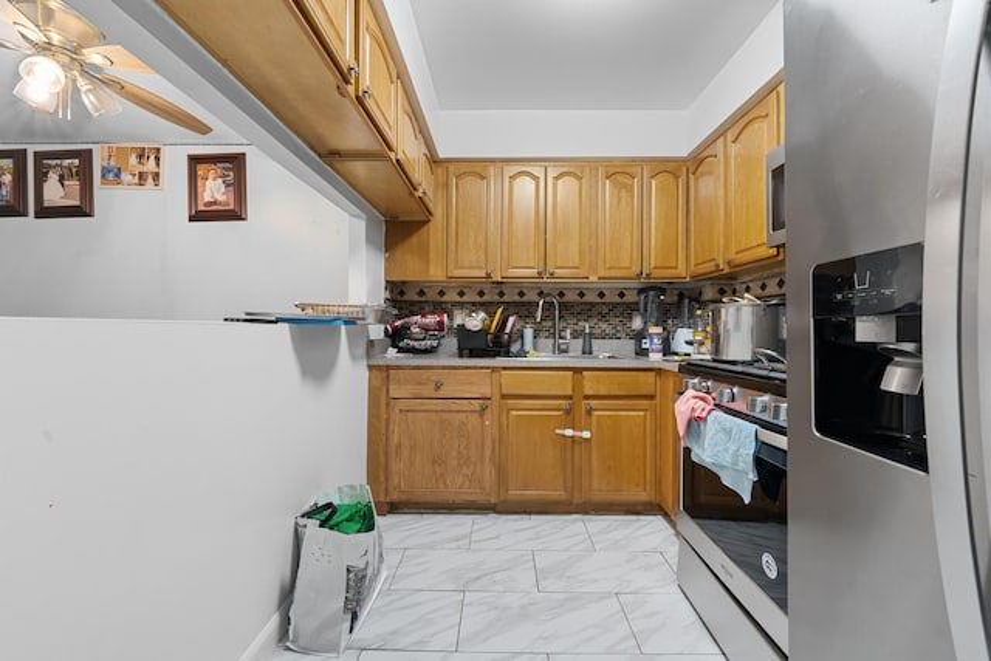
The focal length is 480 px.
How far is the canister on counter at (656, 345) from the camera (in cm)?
299.0
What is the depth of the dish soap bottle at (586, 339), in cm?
328.3
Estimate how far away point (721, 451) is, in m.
1.478
